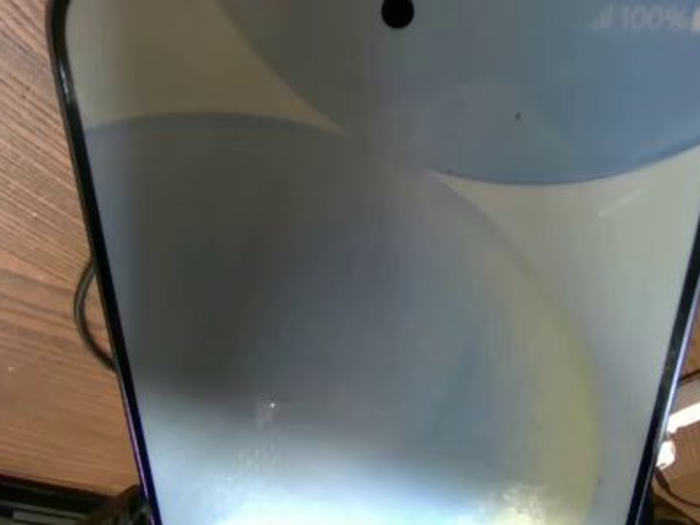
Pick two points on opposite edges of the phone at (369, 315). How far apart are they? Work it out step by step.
Real size ≈ 7.1 cm
Endpoints: (107, 315), (692, 315)
Apparent size = 692 − 107 = 585 px
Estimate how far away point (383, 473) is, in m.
0.08
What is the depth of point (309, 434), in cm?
7.7
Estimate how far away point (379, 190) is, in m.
0.06
